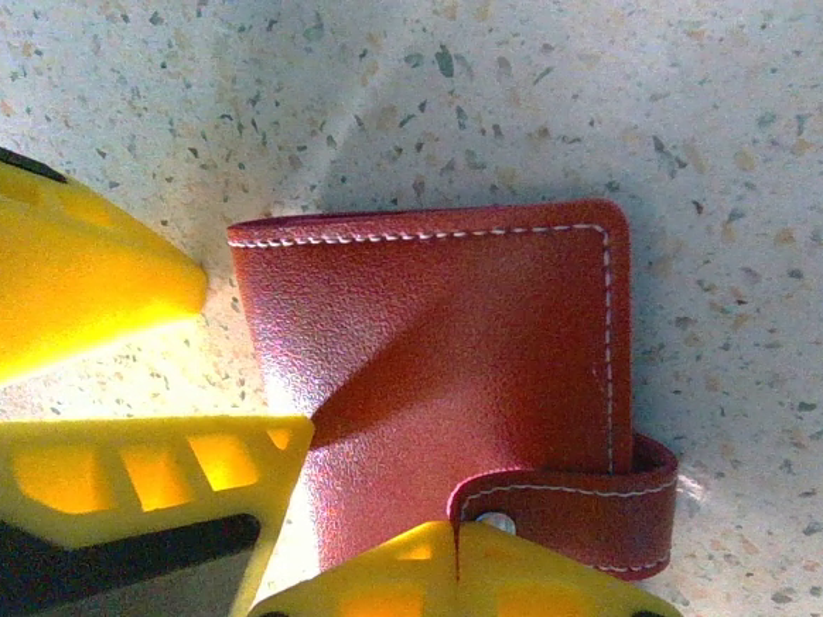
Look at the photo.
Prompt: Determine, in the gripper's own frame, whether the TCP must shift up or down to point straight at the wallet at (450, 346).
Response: up

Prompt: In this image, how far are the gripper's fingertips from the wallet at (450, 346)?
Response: 0.035 m

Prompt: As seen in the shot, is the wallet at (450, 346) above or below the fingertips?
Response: above

